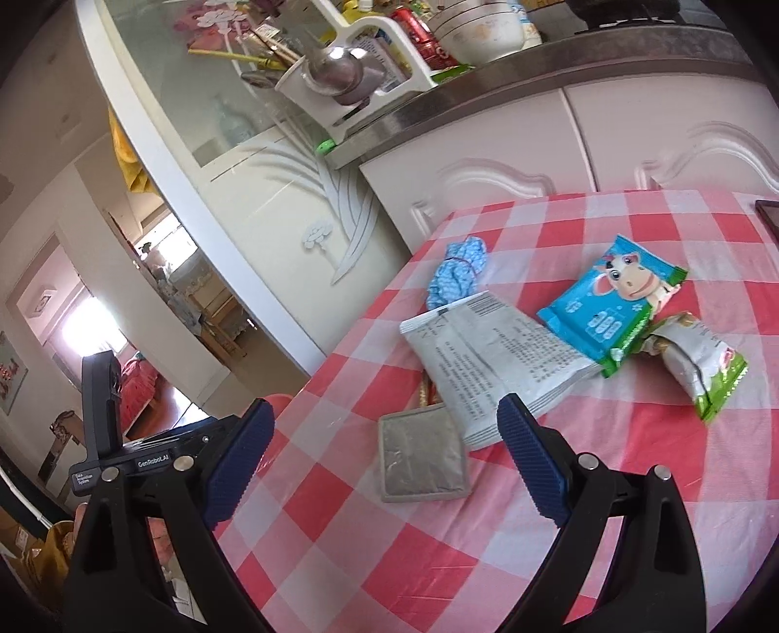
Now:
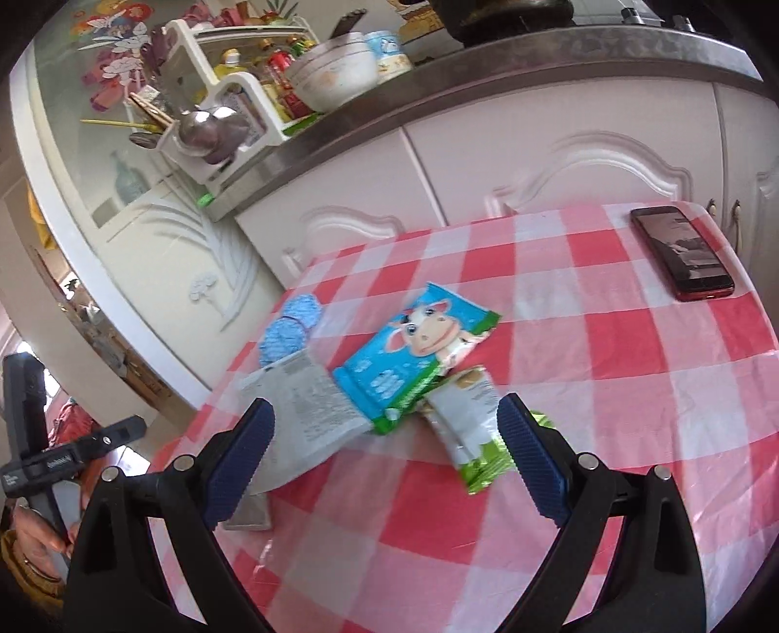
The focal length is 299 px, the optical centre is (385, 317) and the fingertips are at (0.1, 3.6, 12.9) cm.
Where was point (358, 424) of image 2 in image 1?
[585, 365]
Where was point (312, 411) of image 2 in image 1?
[530, 351]
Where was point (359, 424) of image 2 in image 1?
[585, 365]
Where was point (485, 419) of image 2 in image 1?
[714, 352]
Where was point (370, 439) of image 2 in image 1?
[591, 384]
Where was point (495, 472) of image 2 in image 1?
[719, 404]
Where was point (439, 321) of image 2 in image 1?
[639, 269]
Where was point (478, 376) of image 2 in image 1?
[693, 318]
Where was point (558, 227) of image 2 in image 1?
[702, 205]
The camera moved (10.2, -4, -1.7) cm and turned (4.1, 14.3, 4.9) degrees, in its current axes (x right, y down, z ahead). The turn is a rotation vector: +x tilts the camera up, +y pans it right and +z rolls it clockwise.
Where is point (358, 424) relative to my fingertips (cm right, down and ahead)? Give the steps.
In image 1: (585, 365)
Lens distortion: too large to triangulate
Depth by eye ≈ 19.1 cm
Right of the camera ≈ -1.8 cm
Down from the camera ≈ 7.2 cm
From the fingertips = (right, down, depth) − fingertips = (-1.8, 7.2, 19.1) − (0.1, 3.6, 12.9) = (-1.9, 3.6, 6.2) cm
Would the fingertips close on that exact spot? no
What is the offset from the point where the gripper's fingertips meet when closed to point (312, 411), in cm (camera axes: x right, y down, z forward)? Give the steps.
In image 1: (530, 351)
Lens distortion: too large to triangulate
Depth by eye ≈ 20.6 cm
Right of the camera ≈ -5.3 cm
Down from the camera ≈ 6.9 cm
From the fingertips = (right, down, depth) − fingertips = (-5.3, 6.9, 20.6) − (0.1, 3.6, 12.9) = (-5.4, 3.3, 7.7) cm
Would the fingertips close on that exact spot? no
